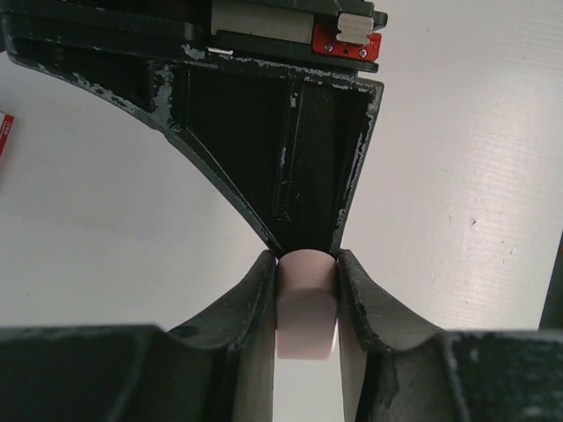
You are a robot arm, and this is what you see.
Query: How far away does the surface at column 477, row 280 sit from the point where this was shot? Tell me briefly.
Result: 0.285m.
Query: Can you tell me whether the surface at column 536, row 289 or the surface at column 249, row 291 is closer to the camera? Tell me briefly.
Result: Looks like the surface at column 249, row 291.
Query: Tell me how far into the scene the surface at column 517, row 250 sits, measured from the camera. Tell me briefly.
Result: It's roughly 0.281m from the lens.
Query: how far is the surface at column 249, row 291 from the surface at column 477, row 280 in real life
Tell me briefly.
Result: roughly 0.248m
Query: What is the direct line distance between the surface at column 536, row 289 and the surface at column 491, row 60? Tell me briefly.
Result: They're about 0.183m apart.
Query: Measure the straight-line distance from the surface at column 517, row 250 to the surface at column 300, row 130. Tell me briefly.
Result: ~0.250m
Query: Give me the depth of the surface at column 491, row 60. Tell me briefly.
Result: Approximately 0.282m.
